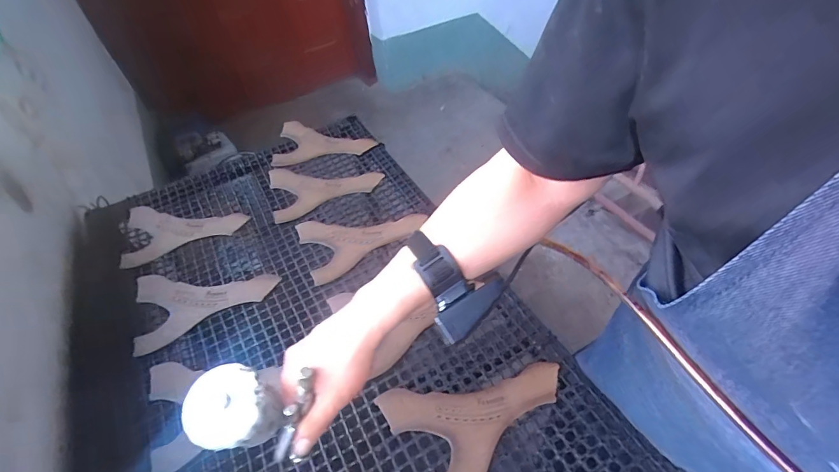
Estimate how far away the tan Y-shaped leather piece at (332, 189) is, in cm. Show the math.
Opposite edges: (269, 176), (384, 176)
Real size ≈ 23.5 cm
Size in the image = 384 − 269 = 115 px
Focal length ≈ 410 px
Depth = focal length × real size ÷ size in the image = 410 × 23.5 ÷ 115 = 83.8 cm
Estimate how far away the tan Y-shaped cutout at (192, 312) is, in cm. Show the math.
Opposite edges: (137, 280), (280, 280)
Real size ≈ 23.7 cm
Size in the image = 280 − 137 = 143 px
Depth = focal length × real size ÷ size in the image = 410 × 23.7 ÷ 143 = 68.0 cm
